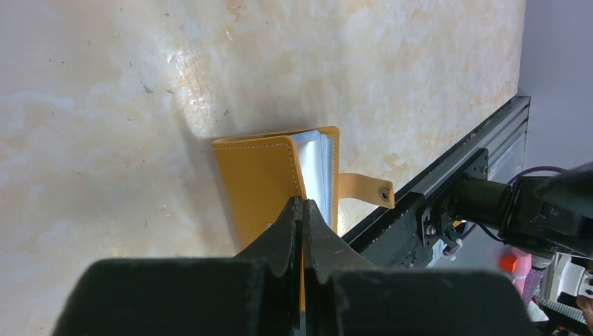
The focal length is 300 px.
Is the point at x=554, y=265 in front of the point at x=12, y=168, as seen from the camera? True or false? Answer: false
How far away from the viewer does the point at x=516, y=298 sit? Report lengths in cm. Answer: It's 3.1 cm away.
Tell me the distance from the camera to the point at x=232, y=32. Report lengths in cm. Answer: 18.2 cm from the camera.
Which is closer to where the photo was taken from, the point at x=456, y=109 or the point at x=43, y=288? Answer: It looks like the point at x=43, y=288 is nearer.
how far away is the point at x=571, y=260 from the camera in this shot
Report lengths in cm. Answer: That's 116.2 cm.
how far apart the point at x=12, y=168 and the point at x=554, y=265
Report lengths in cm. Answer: I'd say 145.2 cm.
